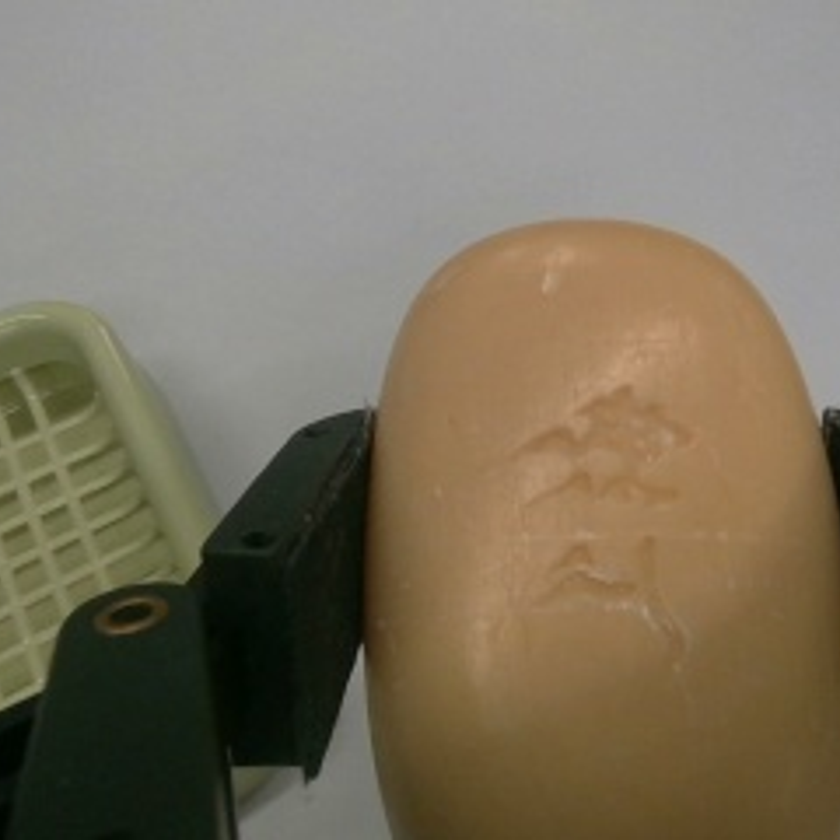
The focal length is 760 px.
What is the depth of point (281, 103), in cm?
27.3
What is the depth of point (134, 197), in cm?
24.8
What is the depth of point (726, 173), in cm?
26.4
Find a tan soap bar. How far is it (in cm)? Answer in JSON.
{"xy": [614, 680], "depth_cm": 7.3}
